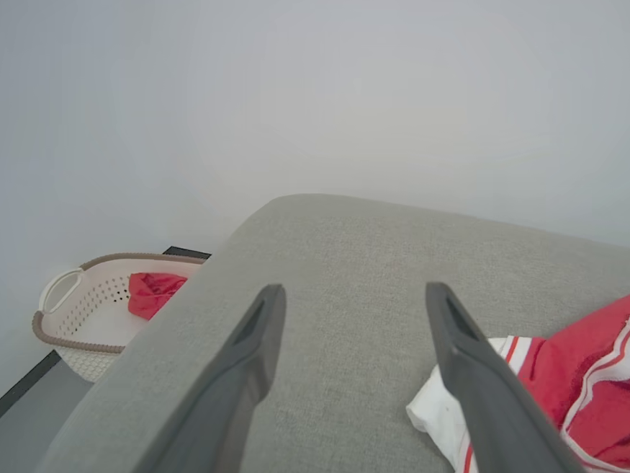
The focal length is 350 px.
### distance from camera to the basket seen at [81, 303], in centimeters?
74.3 cm

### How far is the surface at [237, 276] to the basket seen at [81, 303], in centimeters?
51.1 cm

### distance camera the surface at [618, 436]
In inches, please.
8.0 in

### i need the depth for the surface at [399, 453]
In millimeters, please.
234 mm

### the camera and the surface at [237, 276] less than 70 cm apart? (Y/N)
Y

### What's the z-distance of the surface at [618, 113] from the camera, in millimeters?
532 mm

